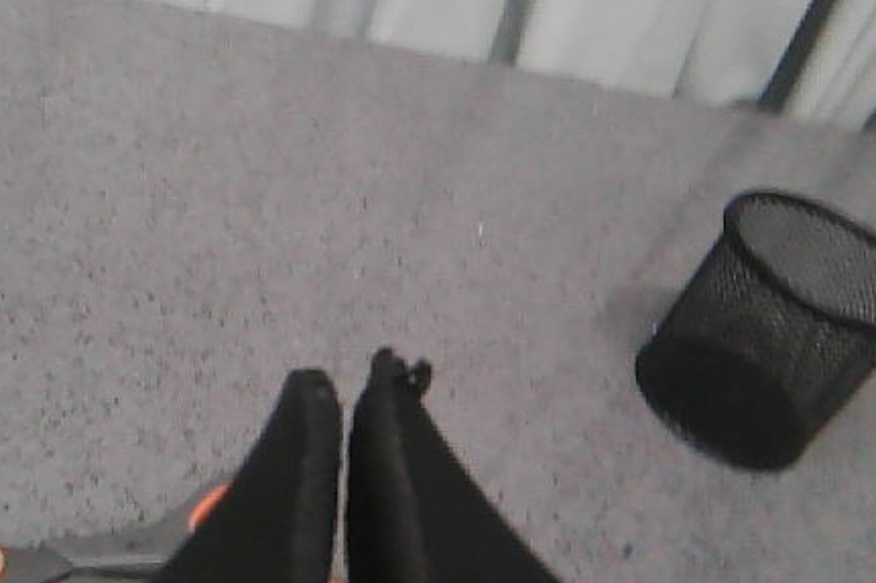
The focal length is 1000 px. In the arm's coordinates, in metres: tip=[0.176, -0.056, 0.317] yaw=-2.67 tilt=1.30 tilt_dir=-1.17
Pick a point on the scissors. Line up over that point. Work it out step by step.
Scissors: pixel (72, 581)
Spot straight below the gripper: below the picture
Error right in the picture ~ -0.025 m
Error up in the picture ~ 0.096 m
Picture right, in the arm's axes = (cos(yaw), sin(yaw)) = (cos(-2.67), sin(-2.67)) = (-0.891, -0.454)
Picture up, in the arm's axes = (-sin(yaw), cos(yaw)) = (0.454, -0.891)
Move = error right * picture right + error up * picture up = -0.025 * (-0.891, -0.454) + 0.096 * (0.454, -0.891) = (0.066, -0.074) m
New position = tip + move = (0.176, -0.056) + (0.066, -0.074) = (0.242, -0.130) m
Length of the move = sqrt(0.066**2 + (-0.074)**2) = 0.099 m
Lined up before moving (within 0.02 m)? 0.099 >= 0.02, so no
